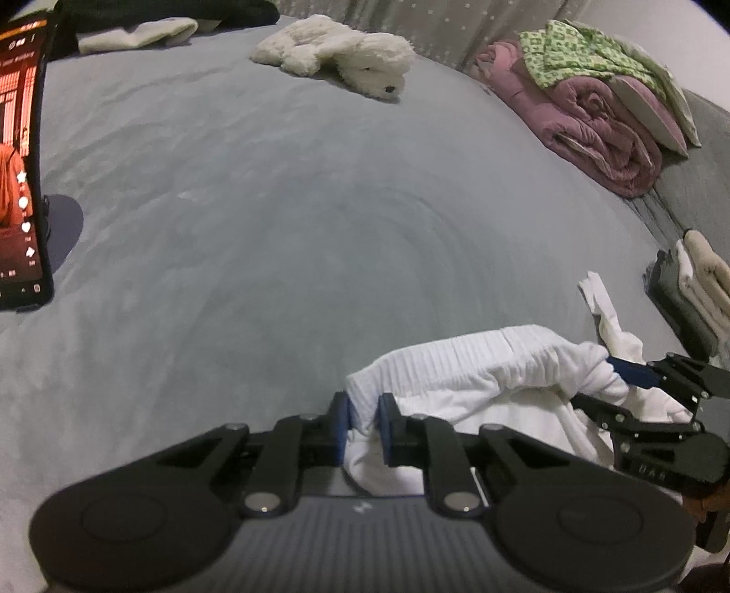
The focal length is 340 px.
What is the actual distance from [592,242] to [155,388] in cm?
58.8

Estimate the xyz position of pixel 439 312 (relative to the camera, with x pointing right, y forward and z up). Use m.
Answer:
(0.051, 0.222, 0.006)

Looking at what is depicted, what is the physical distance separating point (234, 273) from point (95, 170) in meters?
0.165

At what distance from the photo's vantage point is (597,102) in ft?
2.234

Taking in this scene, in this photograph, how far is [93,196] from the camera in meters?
0.175

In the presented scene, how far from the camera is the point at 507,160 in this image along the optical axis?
0.509 metres

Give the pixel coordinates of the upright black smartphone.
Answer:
(20, 169)

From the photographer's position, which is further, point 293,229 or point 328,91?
point 328,91

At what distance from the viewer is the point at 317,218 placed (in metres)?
0.234

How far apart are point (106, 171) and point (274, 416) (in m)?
0.229

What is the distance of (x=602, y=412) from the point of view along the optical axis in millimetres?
197

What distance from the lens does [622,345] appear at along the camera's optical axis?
262mm

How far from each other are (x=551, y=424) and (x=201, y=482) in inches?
8.56

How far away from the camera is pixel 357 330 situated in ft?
0.622

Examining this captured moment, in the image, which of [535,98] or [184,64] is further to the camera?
[535,98]

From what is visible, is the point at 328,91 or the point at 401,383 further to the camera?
the point at 328,91

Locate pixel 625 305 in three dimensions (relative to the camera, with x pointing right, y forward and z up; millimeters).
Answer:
(371, 375, 23)

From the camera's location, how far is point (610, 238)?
0.526 meters
